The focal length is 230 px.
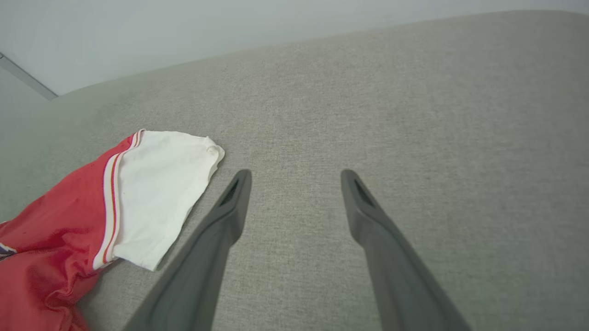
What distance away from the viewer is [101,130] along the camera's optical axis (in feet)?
1.077

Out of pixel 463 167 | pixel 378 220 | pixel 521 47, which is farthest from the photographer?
pixel 521 47

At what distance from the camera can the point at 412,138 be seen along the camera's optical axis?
0.638ft

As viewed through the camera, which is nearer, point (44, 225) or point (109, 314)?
point (109, 314)

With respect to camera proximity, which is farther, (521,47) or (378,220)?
(521,47)

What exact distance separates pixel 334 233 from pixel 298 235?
28mm

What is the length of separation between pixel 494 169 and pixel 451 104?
0.073 m

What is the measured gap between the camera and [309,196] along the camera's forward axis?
18.6 centimetres

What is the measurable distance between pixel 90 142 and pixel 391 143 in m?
0.401

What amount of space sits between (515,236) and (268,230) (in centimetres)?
17.1

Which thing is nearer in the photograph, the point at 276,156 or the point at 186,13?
the point at 276,156

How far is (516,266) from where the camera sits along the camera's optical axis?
133 mm

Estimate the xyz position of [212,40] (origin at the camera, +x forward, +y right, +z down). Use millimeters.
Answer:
(538, -196, -296)

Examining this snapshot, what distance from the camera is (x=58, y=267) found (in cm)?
18.3

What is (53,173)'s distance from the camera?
298 mm

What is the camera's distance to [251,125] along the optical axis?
0.249m

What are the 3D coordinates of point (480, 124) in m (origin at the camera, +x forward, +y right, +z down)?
(0.189, 0.162, -0.033)

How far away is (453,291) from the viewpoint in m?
0.135

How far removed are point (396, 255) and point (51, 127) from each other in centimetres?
58.7

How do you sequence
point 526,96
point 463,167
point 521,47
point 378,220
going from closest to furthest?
1. point 378,220
2. point 463,167
3. point 526,96
4. point 521,47

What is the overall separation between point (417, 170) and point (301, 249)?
0.361ft

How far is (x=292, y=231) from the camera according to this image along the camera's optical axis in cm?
17.4

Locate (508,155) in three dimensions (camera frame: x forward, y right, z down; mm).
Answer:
(170, 169, -6)
